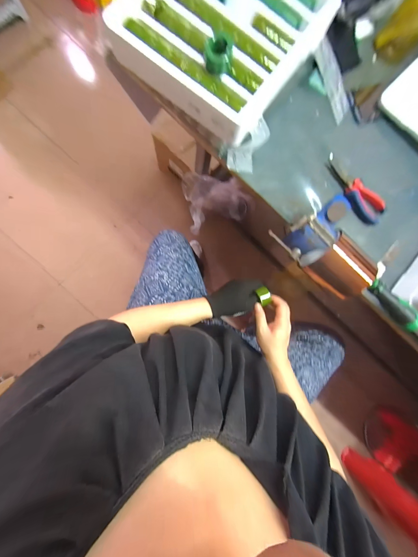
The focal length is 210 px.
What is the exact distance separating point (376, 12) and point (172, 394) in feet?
2.857

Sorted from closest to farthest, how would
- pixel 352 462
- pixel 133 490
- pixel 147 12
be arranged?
pixel 133 490
pixel 147 12
pixel 352 462

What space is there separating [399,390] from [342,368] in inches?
9.93

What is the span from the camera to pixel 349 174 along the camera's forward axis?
0.436 m

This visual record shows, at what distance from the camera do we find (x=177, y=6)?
0.327 m

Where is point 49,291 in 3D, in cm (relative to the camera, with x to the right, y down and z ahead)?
(-78.0, 6.3, 102.7)

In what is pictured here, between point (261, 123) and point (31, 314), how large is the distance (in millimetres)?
1237

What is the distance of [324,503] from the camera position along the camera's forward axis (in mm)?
198

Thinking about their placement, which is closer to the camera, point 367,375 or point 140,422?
point 140,422

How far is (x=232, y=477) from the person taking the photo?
7.33 inches

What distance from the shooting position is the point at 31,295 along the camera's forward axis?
40.33 inches

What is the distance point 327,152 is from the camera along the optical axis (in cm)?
45.0

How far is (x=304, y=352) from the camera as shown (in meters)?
0.567

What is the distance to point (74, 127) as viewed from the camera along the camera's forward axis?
167.5 cm

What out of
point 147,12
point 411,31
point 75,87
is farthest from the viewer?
point 75,87

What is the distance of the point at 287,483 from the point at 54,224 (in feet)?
4.119

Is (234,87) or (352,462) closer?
(234,87)

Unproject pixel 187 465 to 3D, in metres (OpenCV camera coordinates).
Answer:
(-0.018, 0.156, 0.174)

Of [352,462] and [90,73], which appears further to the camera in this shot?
[90,73]

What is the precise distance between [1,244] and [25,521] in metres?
1.295

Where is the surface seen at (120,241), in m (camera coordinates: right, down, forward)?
(-0.455, -0.188, 1.077)

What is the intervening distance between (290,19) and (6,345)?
147.7 cm

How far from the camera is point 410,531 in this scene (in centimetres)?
82.5
